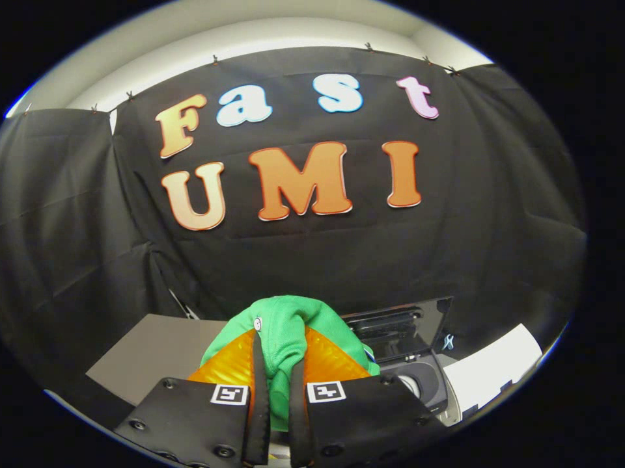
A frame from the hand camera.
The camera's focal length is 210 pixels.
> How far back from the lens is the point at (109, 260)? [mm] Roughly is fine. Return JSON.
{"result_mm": 648}
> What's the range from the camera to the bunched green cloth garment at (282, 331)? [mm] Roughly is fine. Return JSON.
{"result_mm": 109}
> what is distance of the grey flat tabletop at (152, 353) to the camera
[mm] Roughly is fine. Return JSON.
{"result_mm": 296}
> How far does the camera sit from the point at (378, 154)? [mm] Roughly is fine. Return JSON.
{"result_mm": 821}
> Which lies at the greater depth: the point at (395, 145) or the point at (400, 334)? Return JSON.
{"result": "point at (395, 145)"}
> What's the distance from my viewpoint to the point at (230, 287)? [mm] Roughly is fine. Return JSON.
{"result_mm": 1011}
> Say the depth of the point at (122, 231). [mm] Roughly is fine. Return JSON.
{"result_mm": 746}
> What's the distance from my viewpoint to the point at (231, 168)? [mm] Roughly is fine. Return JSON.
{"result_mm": 836}
